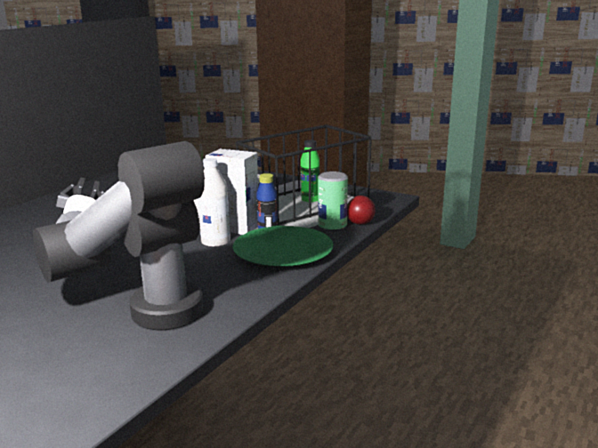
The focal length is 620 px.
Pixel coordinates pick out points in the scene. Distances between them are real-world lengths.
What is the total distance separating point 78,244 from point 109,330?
153 mm

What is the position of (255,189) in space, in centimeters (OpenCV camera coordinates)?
(-9.8, -7.7, 139.7)

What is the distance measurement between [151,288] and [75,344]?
0.489 ft

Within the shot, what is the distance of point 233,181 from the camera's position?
1.354 metres

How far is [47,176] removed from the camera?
166.8cm

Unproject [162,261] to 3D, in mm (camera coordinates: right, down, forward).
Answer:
(-221, 61, 993)

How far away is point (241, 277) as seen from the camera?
3.911 feet

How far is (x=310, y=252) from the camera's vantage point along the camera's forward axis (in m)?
1.292

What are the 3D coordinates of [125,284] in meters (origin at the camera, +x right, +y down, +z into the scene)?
(-0.332, 0.117, 1.167)

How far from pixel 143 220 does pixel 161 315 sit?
0.164 m

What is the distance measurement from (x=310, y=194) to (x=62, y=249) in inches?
25.11

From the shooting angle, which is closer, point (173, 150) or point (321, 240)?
point (173, 150)

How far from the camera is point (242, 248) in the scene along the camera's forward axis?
129.1cm

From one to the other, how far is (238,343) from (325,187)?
48.6cm

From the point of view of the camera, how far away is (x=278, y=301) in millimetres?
1102

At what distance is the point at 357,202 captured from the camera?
1.410 m

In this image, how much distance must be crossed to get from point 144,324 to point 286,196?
0.707 metres

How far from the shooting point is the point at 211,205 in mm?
1302

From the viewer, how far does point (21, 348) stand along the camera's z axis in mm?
965
